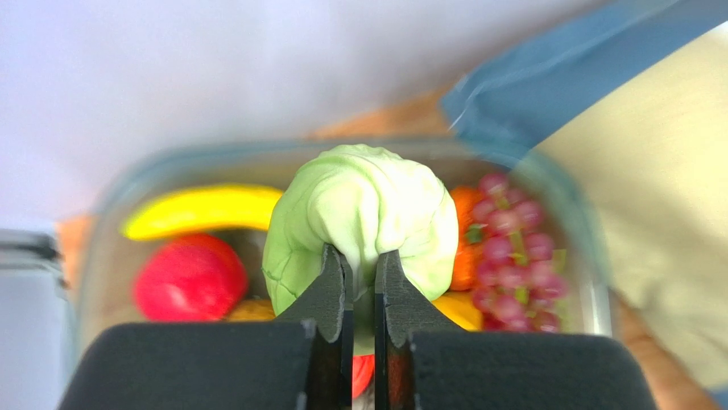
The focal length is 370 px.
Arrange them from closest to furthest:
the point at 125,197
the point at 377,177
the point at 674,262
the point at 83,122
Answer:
the point at 377,177, the point at 674,262, the point at 83,122, the point at 125,197

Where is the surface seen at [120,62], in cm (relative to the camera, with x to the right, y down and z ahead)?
(-15.4, -9.0, 22.6)

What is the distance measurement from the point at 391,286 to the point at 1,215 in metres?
0.408

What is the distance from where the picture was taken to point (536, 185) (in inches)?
10.16

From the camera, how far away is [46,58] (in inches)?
8.26

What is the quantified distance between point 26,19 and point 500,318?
0.320 m

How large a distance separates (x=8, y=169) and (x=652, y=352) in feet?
1.728

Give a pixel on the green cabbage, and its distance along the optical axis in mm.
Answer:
(363, 209), 120 mm

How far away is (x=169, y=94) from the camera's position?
0.260 metres

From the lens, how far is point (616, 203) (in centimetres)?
23.7

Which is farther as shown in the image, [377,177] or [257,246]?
[257,246]

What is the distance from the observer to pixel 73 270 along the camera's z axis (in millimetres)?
354

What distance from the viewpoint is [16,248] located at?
0.359m

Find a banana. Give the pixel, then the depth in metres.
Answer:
(201, 211), 0.280 metres

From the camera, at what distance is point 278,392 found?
0.099ft

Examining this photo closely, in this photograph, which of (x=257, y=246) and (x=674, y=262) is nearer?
(x=674, y=262)

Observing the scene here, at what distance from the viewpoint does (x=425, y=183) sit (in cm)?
14.0

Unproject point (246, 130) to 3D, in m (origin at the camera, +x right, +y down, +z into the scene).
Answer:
(-0.107, -0.068, 0.322)

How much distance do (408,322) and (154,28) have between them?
229 mm

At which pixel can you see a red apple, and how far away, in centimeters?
(190, 278), 26.7 centimeters
